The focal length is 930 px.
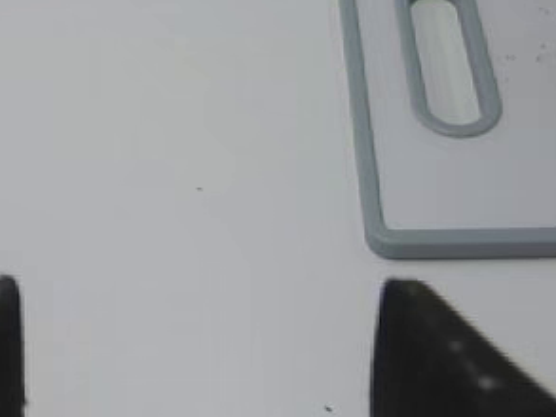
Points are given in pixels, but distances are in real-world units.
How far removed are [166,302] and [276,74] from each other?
13.6 centimetres

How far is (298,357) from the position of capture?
0.38m

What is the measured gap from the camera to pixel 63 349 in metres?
0.39

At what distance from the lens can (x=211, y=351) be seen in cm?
38.6

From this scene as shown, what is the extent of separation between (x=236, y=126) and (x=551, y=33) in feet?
0.53

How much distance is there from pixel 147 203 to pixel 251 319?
0.250 ft

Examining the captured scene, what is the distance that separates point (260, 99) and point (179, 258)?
97 millimetres

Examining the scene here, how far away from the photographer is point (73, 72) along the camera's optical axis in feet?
1.56

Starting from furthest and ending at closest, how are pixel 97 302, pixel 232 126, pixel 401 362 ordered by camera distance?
pixel 232 126 → pixel 97 302 → pixel 401 362

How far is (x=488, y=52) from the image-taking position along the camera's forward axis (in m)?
0.47

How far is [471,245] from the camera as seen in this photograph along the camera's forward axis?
40.4 cm

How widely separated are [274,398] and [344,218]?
8.8 cm

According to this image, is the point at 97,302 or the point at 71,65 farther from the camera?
the point at 71,65

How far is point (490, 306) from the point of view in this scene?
1.295ft

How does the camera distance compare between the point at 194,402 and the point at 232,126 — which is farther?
the point at 232,126

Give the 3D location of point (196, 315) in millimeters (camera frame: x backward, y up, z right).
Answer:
(-395, -44, -34)

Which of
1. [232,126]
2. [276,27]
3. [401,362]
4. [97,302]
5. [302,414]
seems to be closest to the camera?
[401,362]

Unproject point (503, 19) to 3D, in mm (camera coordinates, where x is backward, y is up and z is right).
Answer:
(-479, 96, 114)

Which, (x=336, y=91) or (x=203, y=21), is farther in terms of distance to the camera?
(x=203, y=21)

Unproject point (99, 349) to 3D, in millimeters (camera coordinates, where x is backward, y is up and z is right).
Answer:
(-387, -58, -73)

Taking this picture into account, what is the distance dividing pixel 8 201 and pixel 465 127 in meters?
0.21

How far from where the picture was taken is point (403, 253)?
40.6 centimetres

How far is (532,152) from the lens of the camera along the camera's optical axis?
430mm
